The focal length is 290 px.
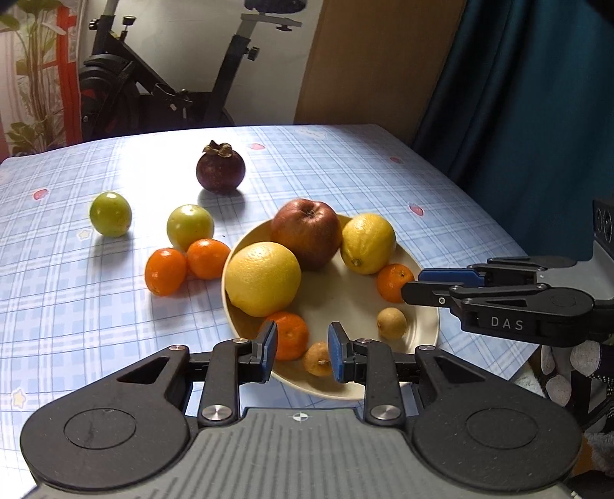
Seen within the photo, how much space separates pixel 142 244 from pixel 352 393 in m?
0.237

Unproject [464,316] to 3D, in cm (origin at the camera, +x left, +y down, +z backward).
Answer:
(-9.6, 3.4, -14.8)

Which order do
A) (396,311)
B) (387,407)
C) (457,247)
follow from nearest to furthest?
(387,407) → (396,311) → (457,247)

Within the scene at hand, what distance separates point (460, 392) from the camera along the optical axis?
6.2cm

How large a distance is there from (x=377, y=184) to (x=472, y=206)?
21.2 cm

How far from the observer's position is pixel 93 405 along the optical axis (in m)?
0.049

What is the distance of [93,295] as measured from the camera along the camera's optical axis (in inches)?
8.07

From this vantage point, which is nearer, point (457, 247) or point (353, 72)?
point (457, 247)

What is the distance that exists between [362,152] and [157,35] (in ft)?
3.935

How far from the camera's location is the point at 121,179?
1.045 feet

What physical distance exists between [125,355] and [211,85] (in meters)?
1.321

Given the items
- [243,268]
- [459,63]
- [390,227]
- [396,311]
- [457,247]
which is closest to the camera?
[243,268]

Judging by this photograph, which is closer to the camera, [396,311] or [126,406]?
[126,406]

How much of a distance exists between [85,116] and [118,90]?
211 mm

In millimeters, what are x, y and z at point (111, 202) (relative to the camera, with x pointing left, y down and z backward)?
(187, -54, -229)

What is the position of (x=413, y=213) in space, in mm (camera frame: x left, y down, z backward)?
(-164, -67, -401)

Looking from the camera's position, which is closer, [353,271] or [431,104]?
[353,271]

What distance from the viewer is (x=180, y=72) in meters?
1.041

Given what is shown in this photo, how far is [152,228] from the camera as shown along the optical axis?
27.3cm

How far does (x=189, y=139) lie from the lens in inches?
16.62

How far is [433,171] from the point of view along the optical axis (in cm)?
53.0

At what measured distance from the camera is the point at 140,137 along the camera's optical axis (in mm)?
407

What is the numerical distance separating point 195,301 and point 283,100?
122.2 cm
